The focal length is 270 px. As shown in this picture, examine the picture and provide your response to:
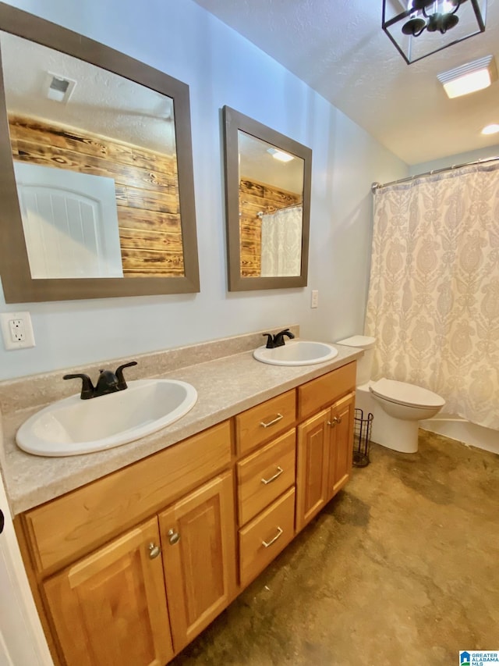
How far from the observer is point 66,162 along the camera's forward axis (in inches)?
35.2

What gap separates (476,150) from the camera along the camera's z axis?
7.67 ft

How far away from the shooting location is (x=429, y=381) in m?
2.13

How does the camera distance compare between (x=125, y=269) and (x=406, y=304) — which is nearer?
(x=125, y=269)

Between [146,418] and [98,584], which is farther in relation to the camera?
[146,418]

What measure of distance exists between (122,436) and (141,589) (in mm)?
435

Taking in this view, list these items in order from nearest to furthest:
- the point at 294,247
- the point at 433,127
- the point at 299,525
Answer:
1. the point at 299,525
2. the point at 294,247
3. the point at 433,127

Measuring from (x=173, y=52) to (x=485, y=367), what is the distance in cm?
250

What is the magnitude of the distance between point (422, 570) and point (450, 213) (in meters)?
2.13

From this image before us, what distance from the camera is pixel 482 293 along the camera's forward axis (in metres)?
1.87

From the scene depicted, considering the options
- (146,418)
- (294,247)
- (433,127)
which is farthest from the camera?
(433,127)

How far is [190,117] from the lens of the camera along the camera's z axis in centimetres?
112

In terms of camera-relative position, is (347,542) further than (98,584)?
Yes

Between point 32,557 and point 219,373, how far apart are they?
0.73 meters

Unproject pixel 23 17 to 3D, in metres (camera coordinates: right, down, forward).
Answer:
(-0.64, -0.89, 0.77)

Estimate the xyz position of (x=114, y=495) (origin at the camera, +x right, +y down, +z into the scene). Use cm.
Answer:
(-32, 38, 65)

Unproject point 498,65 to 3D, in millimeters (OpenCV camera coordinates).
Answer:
(1286, -1376, 1417)

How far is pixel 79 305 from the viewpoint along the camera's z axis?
3.17 feet

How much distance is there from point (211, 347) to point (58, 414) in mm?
644

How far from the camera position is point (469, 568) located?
48.5 inches

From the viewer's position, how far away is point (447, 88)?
4.90 ft

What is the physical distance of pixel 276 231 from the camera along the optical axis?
1548mm

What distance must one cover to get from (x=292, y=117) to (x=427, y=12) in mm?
637
